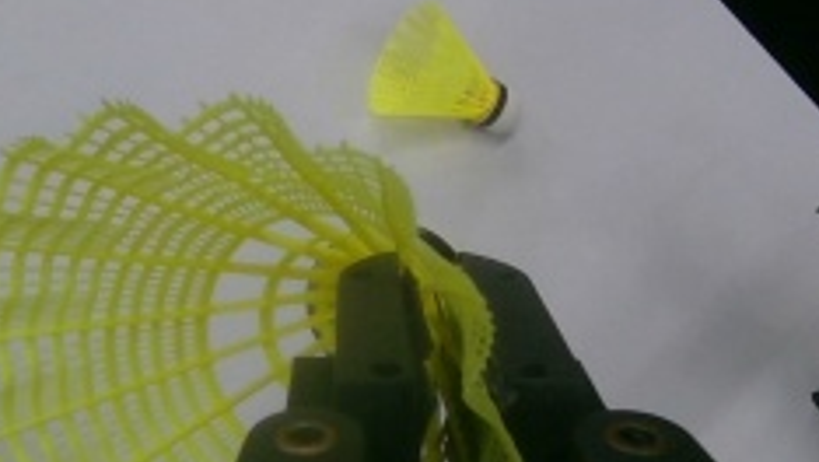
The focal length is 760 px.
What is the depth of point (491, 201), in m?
0.419
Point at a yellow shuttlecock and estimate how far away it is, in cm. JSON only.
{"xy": [432, 82], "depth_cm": 38.9}
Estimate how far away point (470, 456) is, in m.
0.085
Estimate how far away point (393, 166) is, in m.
0.409
